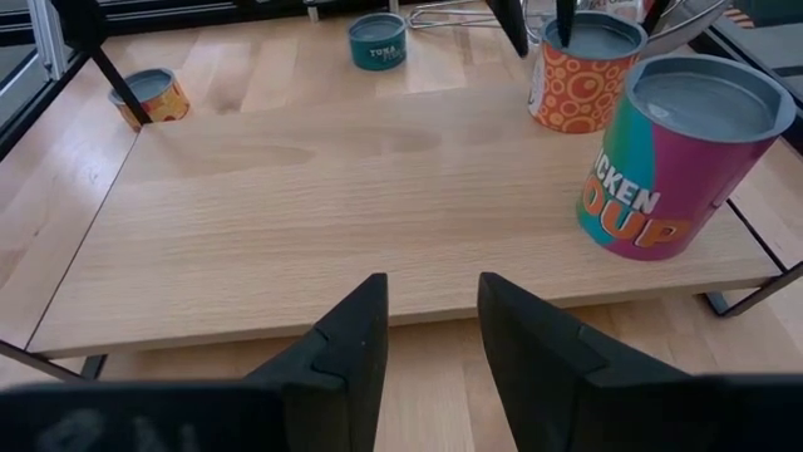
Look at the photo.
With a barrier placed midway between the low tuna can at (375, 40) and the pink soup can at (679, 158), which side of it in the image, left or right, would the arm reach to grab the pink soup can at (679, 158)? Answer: right
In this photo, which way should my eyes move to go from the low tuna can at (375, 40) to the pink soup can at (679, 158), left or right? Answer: right
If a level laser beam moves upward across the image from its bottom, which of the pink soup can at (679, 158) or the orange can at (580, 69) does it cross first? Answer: the pink soup can
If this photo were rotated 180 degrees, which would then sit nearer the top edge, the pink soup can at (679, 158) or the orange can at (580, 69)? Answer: the pink soup can
